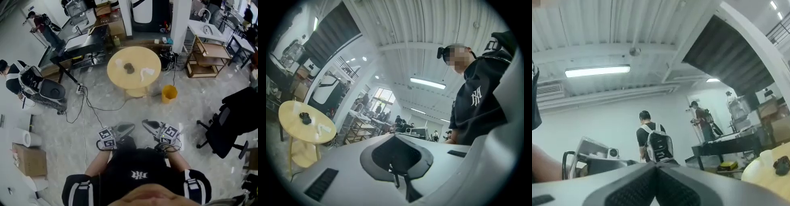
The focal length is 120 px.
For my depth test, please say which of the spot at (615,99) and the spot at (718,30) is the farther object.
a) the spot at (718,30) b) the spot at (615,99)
b)
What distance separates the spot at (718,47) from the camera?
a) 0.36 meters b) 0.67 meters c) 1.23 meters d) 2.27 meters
d)
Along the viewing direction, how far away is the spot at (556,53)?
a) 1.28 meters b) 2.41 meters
a)
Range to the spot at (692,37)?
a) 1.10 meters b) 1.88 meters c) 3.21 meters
b)
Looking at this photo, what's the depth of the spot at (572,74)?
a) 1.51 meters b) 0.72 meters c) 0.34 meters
a)
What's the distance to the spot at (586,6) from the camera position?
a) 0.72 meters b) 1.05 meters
b)
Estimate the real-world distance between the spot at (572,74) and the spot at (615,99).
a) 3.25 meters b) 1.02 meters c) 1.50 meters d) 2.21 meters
c)
